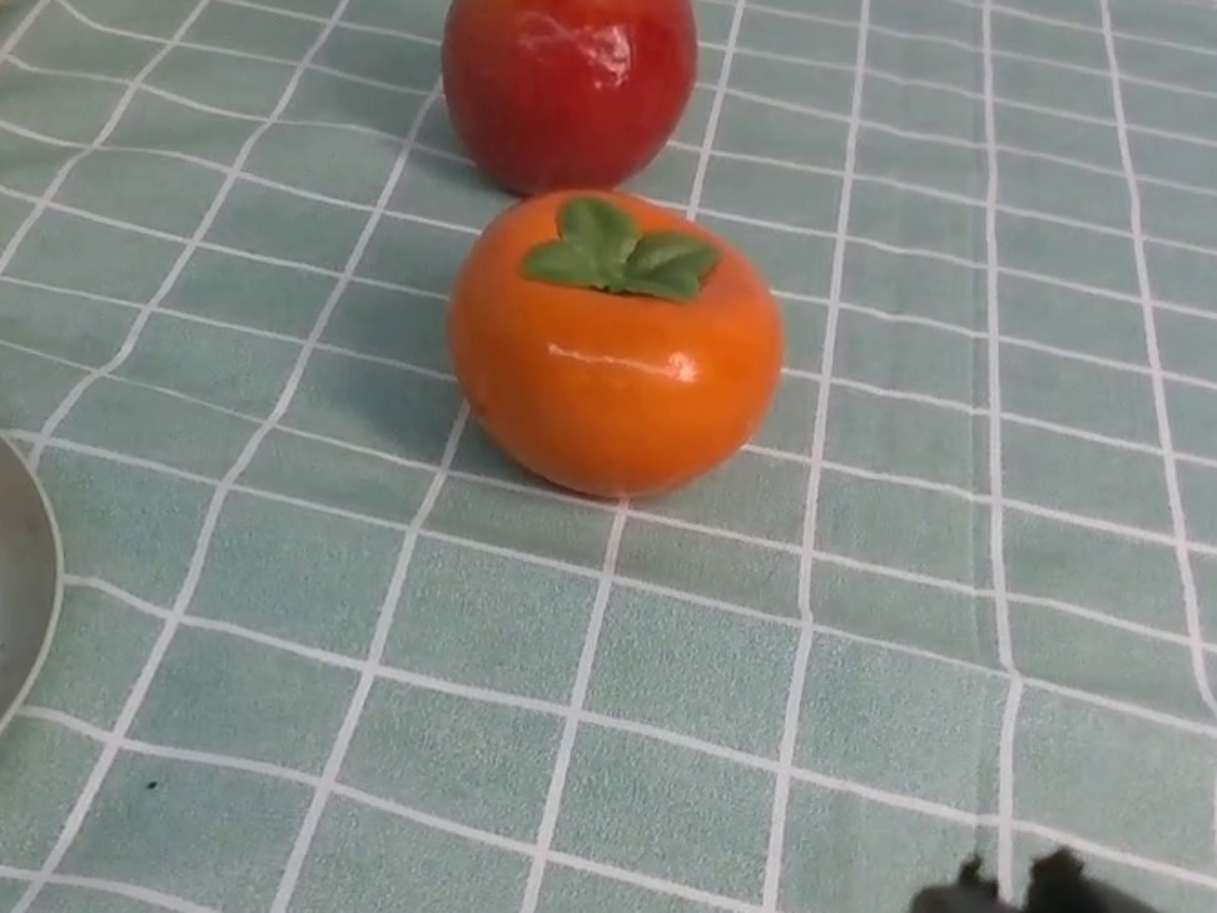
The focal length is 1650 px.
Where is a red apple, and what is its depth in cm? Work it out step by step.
Location: (567, 31)
Endpoints: (441, 68), (697, 41)
Size in the image = √((697 - 441)² + (68 - 41)²) = 257 px
Actual size ≈ 7.8 cm
Distance from the camera = focal length · actual size / size in the image = 1650 · 7.8 / 257 = 50.1 cm
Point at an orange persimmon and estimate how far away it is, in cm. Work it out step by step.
Location: (614, 314)
Endpoints: (460, 271), (760, 421)
Size in the image = √((760 - 460)² + (421 - 271)²) = 335 px
Actual size ≈ 8.4 cm
Distance from the camera = focal length · actual size / size in the image = 1650 · 8.4 / 335 = 41.4 cm
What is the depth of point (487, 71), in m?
0.506
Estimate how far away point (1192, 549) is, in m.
0.436
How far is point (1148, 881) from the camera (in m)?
0.355
